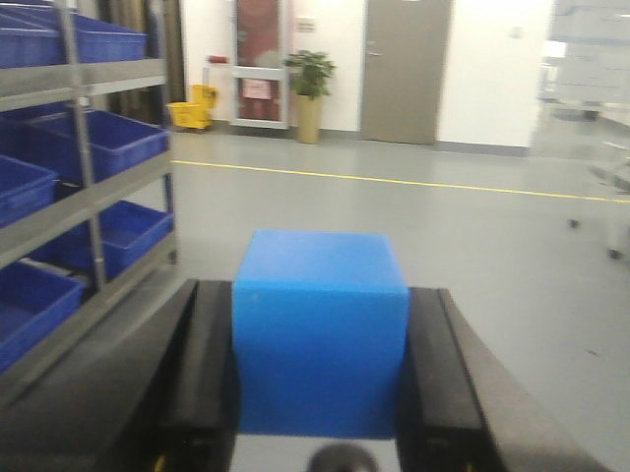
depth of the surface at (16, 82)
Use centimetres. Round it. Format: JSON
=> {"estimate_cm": 138}
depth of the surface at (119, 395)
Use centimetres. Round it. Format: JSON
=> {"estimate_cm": 7}
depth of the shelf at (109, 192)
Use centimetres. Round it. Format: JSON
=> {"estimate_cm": 179}
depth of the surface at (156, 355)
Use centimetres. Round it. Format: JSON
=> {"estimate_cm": 8}
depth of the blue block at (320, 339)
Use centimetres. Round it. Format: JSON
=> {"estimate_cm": 9}
